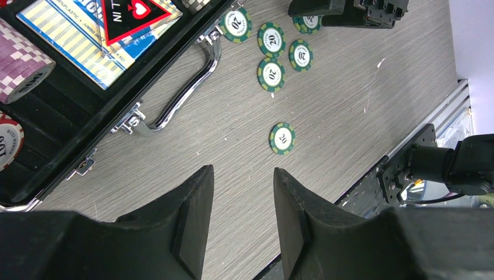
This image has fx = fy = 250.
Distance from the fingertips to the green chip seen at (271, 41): 0.200 meters.
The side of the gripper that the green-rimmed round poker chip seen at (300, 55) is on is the right.
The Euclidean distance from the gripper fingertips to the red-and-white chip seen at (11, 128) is 0.153 meters.
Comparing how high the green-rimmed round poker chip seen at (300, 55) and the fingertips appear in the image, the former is higher.
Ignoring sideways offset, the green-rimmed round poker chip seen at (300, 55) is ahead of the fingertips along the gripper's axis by 0.206 meters.
